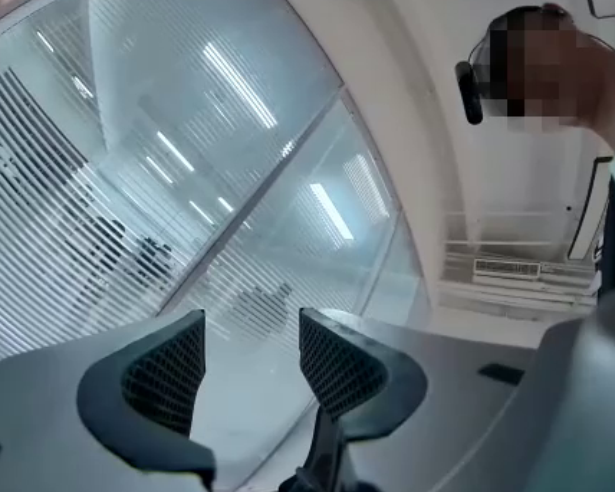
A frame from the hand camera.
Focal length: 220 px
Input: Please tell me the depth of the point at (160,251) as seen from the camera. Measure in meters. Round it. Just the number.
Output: 0.5
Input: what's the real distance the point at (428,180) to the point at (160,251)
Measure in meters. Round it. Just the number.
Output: 2.6
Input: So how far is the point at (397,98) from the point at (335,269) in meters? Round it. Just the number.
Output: 1.5
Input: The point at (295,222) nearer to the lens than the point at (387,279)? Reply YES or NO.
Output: YES
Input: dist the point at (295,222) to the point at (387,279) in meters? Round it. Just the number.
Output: 1.0
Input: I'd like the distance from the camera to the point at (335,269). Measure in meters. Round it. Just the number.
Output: 1.1
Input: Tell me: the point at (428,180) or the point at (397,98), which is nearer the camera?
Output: point at (397,98)
